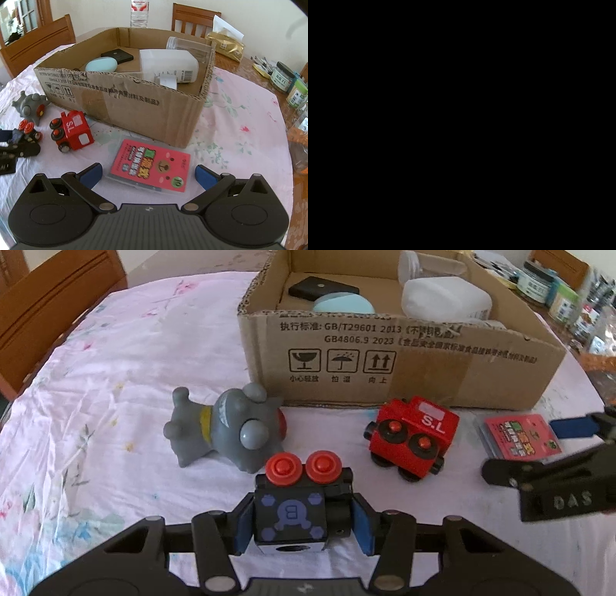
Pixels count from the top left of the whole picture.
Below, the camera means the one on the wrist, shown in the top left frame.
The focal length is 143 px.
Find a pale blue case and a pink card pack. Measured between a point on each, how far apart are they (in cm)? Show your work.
Pale blue case: at (101, 65), depth ≈ 21.5 cm
Pink card pack: at (152, 167), depth ≈ 14.3 cm
Difference in the image plane ≈ 17.2 cm
Depth difference = 21.5 − 14.3 = 7.2 cm
Distance = √(difference in the image plane² + depth difference²) = √(17.2² + 7.2²) = 18.6 cm
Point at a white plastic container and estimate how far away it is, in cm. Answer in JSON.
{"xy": [169, 63], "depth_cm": 18.2}
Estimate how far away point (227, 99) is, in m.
0.23
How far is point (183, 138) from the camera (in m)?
0.14
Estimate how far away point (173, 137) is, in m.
0.15
